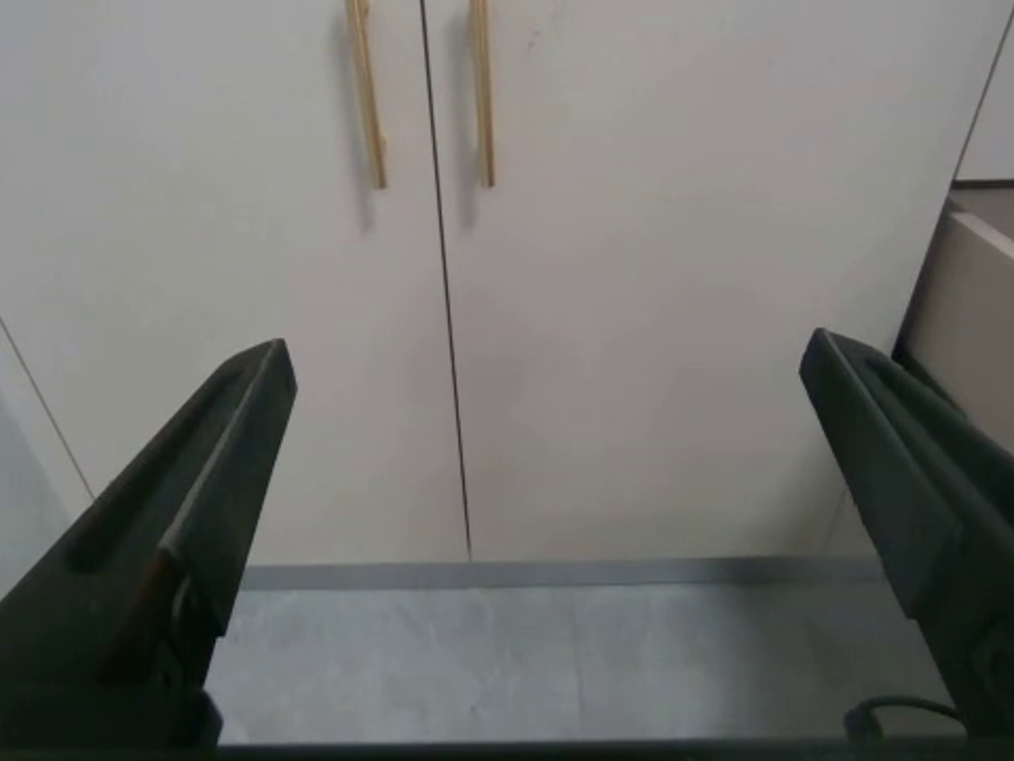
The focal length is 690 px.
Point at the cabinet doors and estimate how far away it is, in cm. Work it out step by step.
Pixel: (670, 233)
Edges: (451, 280), (913, 280)
Span in pixels = 913 − 451 = 462 px
Physical span ≈ 41.2 cm
Distance = focal length × physical span ÷ span in pixels = 690 × 41.2 ÷ 462 = 61.5 cm
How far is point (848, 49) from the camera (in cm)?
49.2
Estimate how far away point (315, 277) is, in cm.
59.0
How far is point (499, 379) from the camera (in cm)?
66.4
